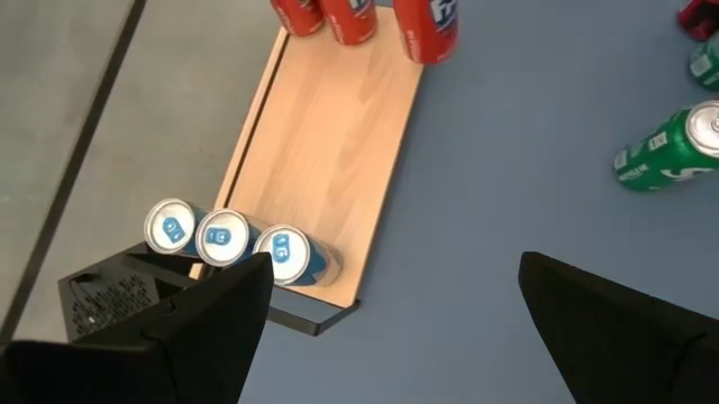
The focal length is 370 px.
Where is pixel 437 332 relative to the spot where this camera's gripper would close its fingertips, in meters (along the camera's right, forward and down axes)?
(0.081, 0.336, 0.138)

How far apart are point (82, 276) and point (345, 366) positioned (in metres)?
0.748

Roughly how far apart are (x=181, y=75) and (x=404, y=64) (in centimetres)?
148.8

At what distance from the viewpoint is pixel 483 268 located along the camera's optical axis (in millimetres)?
452

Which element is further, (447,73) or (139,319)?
(447,73)

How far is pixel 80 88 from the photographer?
1.710 metres

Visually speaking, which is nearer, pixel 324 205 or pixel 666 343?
pixel 666 343

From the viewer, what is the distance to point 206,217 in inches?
13.15

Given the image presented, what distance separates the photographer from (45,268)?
154.8 centimetres

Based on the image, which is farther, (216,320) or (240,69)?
(240,69)

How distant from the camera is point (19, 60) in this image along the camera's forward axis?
181.2cm

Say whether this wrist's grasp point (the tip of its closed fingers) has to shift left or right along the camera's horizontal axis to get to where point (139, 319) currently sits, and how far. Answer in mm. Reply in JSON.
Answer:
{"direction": "left", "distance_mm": 51}

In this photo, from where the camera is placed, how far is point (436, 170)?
48.7 centimetres

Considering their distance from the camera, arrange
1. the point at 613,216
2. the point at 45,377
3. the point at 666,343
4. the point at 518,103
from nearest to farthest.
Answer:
the point at 45,377
the point at 666,343
the point at 613,216
the point at 518,103

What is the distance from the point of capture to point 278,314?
0.995 ft

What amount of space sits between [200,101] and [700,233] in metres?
1.669

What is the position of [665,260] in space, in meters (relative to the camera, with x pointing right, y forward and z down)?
(0.354, 0.420, 0.065)

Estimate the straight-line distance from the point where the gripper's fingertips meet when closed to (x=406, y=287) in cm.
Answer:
36.6

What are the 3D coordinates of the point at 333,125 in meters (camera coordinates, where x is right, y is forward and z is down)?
(-0.039, 0.479, -0.105)

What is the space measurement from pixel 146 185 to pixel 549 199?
1587 millimetres

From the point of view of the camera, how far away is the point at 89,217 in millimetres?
1558

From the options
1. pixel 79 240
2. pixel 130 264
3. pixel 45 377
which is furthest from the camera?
pixel 79 240

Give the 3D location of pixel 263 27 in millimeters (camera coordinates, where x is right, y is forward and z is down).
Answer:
(-439, 1596, -785)

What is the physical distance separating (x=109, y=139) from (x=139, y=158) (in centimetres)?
20.0

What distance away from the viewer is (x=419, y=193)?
1.589ft

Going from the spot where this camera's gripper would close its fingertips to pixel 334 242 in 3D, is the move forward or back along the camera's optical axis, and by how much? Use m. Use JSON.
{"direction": "forward", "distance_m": 0.338}

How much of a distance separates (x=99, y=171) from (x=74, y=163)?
146 mm
